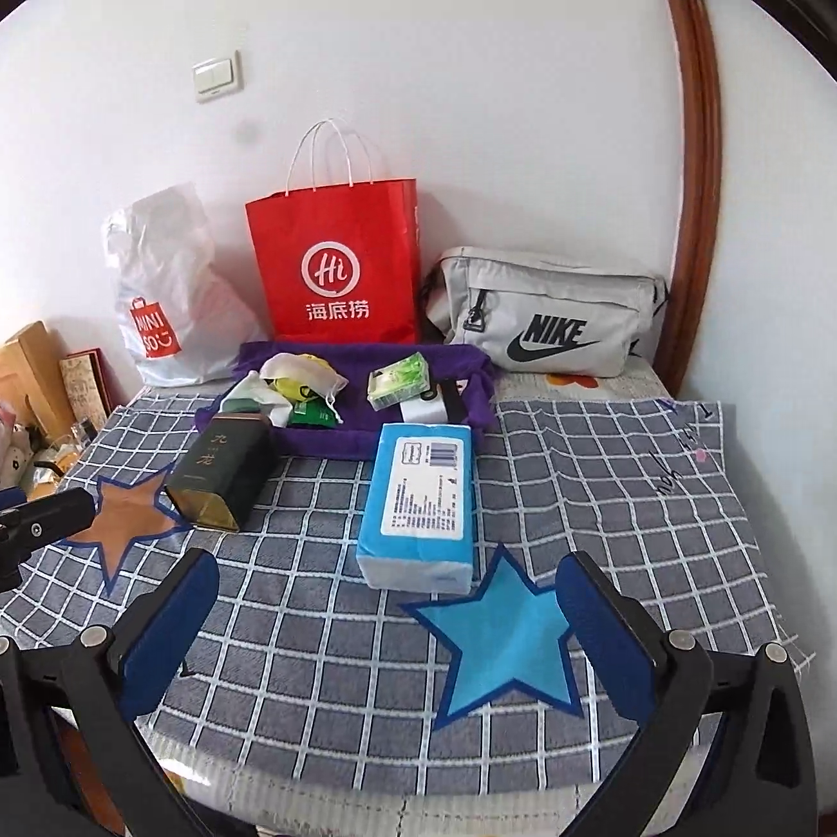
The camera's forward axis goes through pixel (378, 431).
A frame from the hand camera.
The camera defines the axes x right, y down, z forward. What's the position of the blue tissue pack relative to it in inches?
=> (0.9, 2.6, 12.0)
